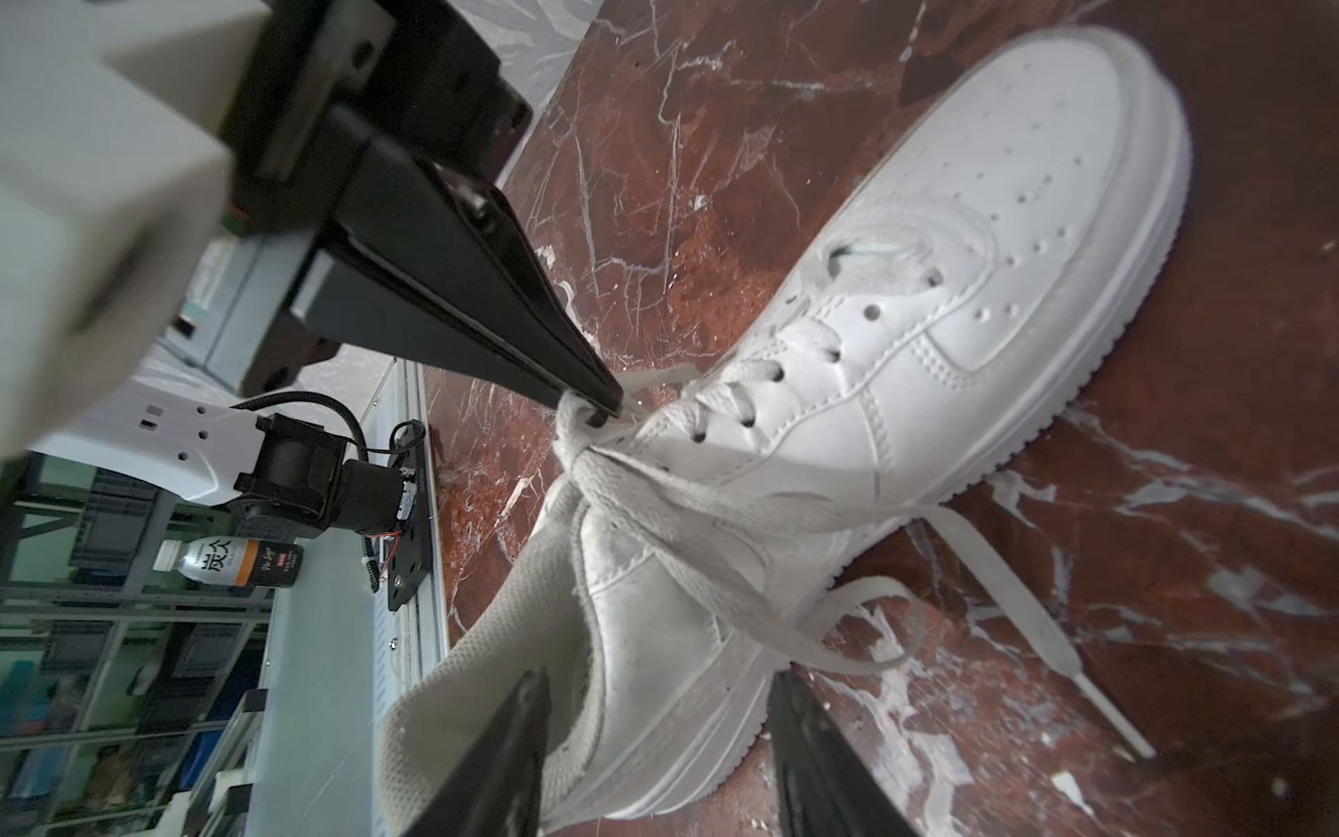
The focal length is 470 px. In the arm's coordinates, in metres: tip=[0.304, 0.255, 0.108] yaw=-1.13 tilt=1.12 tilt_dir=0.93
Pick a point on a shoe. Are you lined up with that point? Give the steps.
Shoe: pixel (955, 303)
Going straight down, the gripper lands at: (852, 680)
Offset right in the picture: about 0.065 m
Offset up in the picture: about 0.075 m
Picture right, in the arm's axes = (cos(yaw), sin(yaw)) = (cos(-1.13), sin(-1.13)) = (0.427, -0.904)
Picture up, in the arm's axes = (-sin(yaw), cos(yaw)) = (0.904, 0.427)
Move = offset right * picture right + offset up * picture up = 0.065 * (0.427, -0.904) + 0.075 * (0.904, 0.427) = (0.096, -0.027) m
Target = tip + move = (0.304, 0.255) + (0.096, -0.027) = (0.400, 0.228) m
Distance to move = sqrt(0.096^2 + (-0.027)^2) = 0.100 m
Lined up (within 0.02 m)? 0.100 >= 0.02, so no
